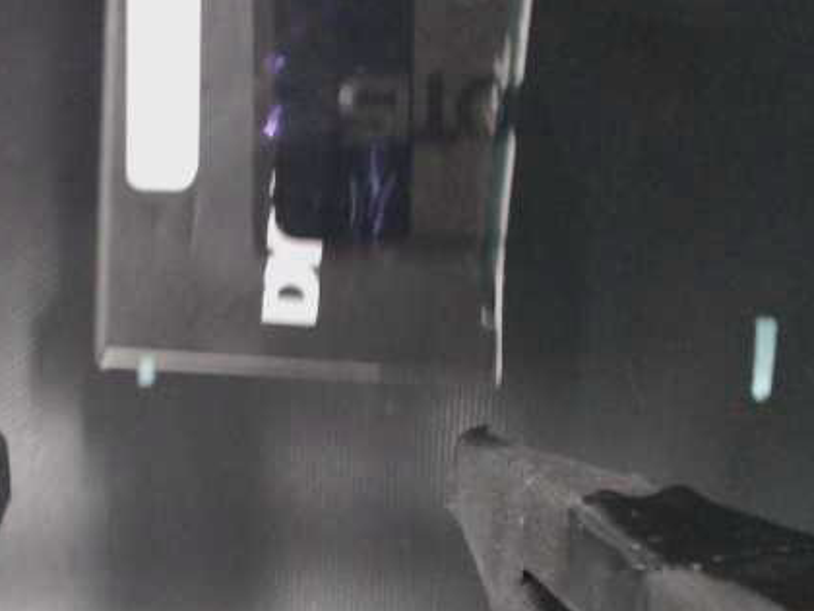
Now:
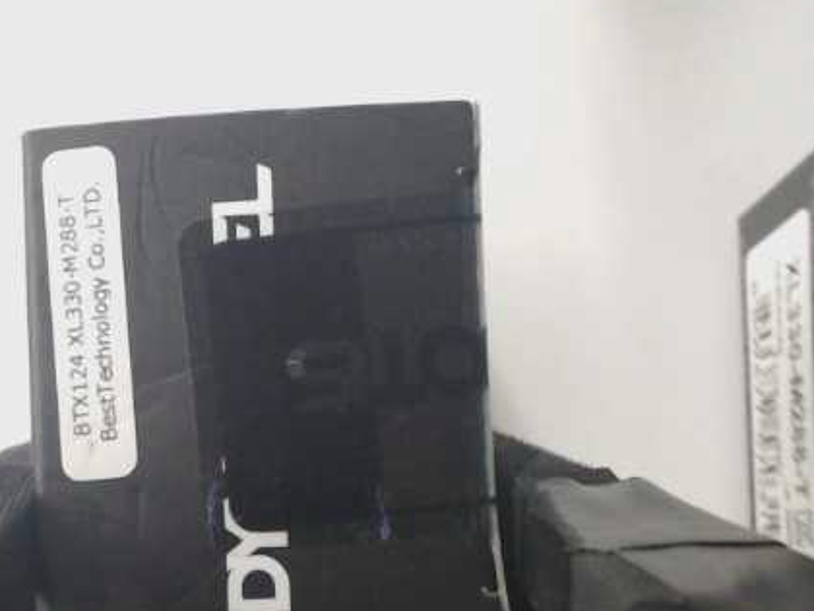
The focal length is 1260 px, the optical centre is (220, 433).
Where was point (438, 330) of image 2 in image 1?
moved
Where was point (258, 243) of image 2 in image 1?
moved
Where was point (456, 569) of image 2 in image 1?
moved
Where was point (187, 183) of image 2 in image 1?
out of view
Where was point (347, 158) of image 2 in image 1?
out of view
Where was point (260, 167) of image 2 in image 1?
out of view
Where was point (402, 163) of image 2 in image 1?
out of view
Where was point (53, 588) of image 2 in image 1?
moved
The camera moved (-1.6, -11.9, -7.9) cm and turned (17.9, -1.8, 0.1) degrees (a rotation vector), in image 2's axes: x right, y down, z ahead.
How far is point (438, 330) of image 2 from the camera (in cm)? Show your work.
In image 1: it moved, so can't triangulate
Depth by eye ~ 12.0 cm
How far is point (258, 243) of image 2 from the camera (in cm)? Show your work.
In image 1: it moved, so can't triangulate
Depth by eye ~ 12.1 cm
